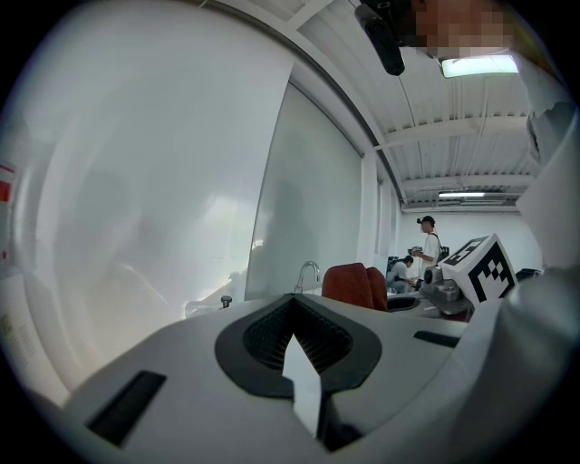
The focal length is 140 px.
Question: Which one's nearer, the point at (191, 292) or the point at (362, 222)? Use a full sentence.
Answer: Looking at the point at (191, 292) and the point at (362, 222), the camera sits closer to the point at (191, 292).

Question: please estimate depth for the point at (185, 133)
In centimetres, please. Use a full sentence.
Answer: The z-distance from the camera to the point at (185, 133) is 39 centimeters.

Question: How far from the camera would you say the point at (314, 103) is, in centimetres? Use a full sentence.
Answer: Measured from the camera, the point at (314, 103) is 121 centimeters away.

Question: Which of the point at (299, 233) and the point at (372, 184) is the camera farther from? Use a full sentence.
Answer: Measured from the camera, the farther of the point at (299, 233) and the point at (372, 184) is the point at (372, 184).

